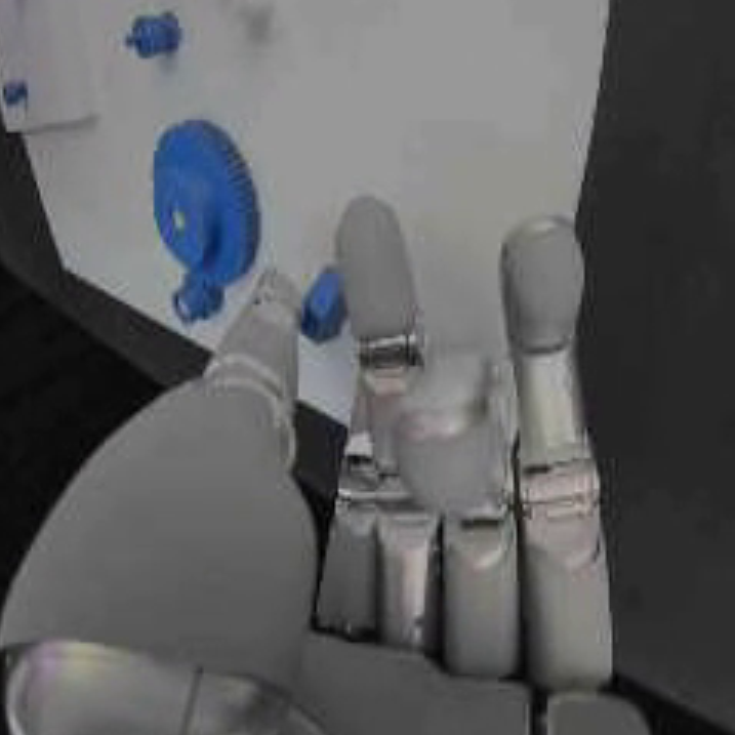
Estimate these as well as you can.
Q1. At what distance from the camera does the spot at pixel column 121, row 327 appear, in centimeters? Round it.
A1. 35

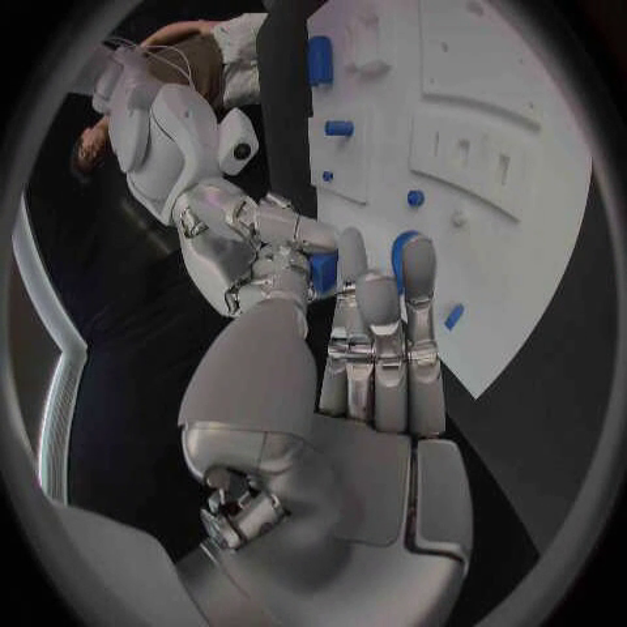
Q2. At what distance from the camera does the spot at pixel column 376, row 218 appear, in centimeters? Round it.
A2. 23

